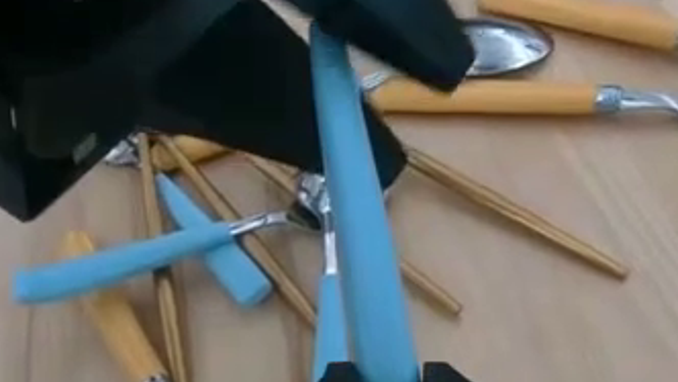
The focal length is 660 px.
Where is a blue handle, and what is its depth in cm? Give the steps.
Position in the image: (47, 282)
Endpoints: (12, 292), (232, 237)
Size in the image = sqrt((232 - 12)**2 + (292 - 237)**2) = 227 px
Actual size ~ 8.7 cm
Depth = focal length * actual size / size in the image = 660 * 8.7 / 227 = 25.3 cm
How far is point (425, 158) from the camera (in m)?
0.272
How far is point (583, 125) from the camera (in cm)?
26.8
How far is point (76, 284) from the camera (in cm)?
25.9
